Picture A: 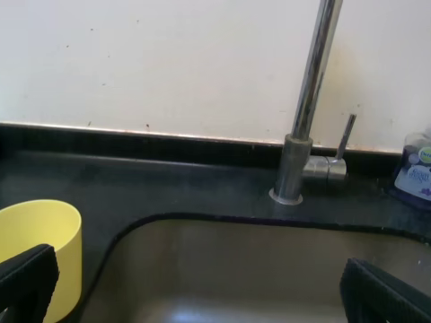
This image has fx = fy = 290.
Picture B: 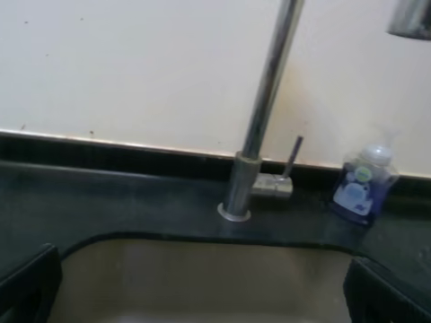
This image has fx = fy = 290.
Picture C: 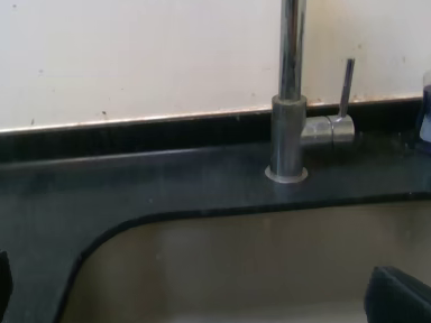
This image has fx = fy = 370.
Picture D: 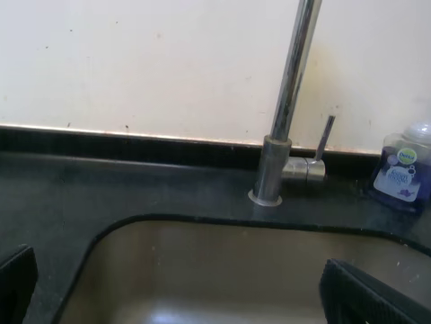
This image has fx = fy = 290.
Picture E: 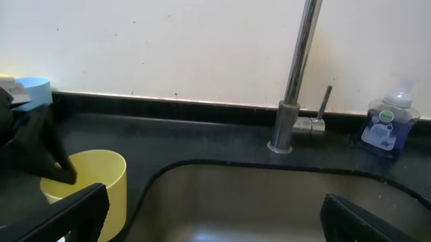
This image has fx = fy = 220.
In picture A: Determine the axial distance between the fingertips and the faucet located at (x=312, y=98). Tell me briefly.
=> Roughly 30.5cm.
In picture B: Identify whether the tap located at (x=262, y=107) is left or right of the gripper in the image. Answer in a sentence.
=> I'd say right.
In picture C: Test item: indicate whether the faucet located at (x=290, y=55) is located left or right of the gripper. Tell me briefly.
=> Should be right.
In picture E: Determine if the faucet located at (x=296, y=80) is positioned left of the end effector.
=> no
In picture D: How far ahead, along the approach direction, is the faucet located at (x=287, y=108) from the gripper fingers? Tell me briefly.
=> Around 30.2cm to go.
